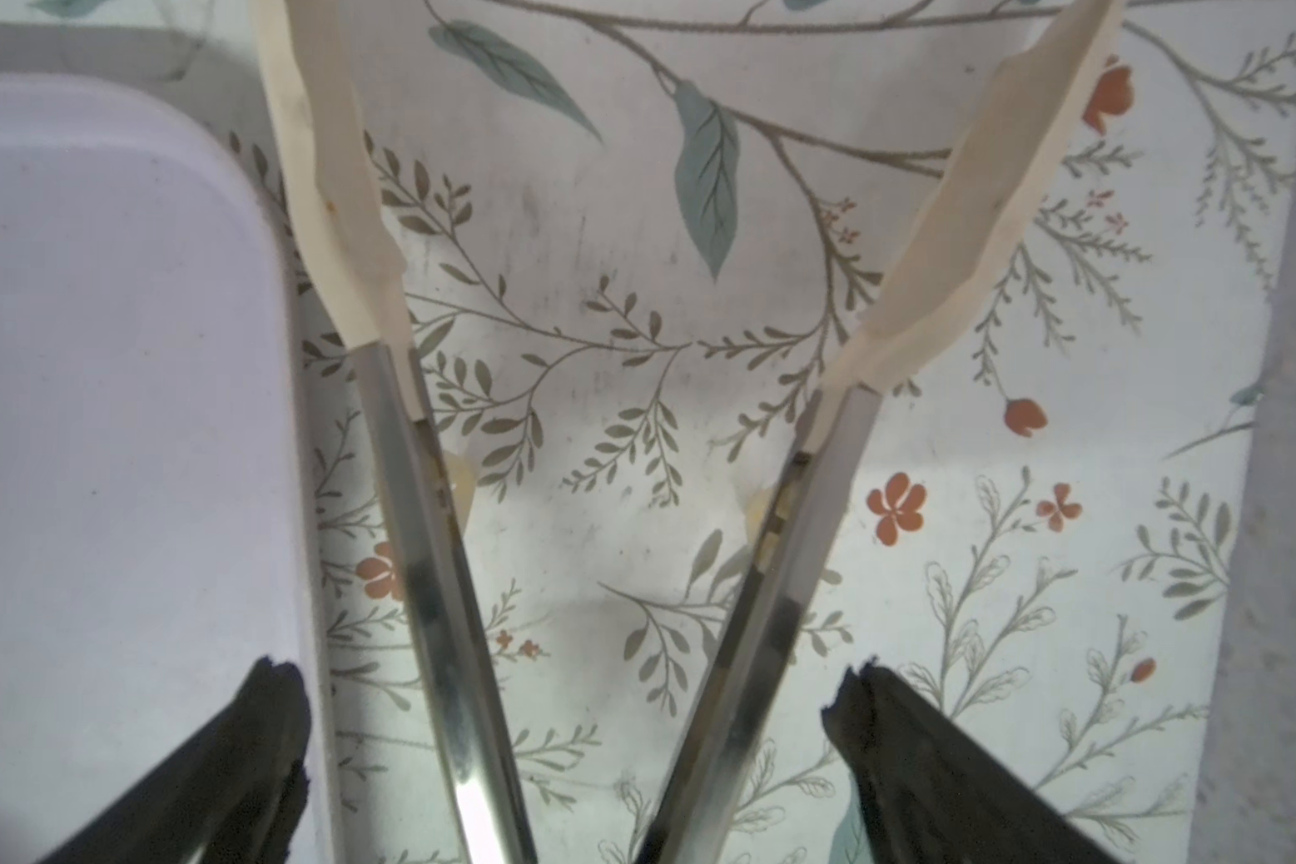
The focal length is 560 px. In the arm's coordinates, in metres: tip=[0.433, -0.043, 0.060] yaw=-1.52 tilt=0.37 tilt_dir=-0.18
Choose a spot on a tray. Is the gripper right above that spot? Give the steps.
Tray: pixel (50, 329)
Where the gripper would land: (562, 579)
Offset right in the image ≈ -0.107 m
Offset up in the image ≈ 0.058 m
Image right, in the arm's axes = (cos(yaw), sin(yaw)) = (cos(-1.52), sin(-1.52)) = (0.051, -0.999)
Image up, in the arm's axes = (-sin(yaw), cos(yaw)) = (0.999, 0.051)
Move = offset right × image right + offset up × image up = -0.107 × (0.051, -0.999) + 0.058 × (0.999, 0.051) = (0.052, 0.110) m
Target = tip + move = (0.433, -0.043) + (0.052, 0.110) = (0.485, 0.067) m
Distance to move = √(0.052² + 0.110²) = 0.122 m
Lined up (within 0.02 m)? 0.122 ≥ 0.02, so no
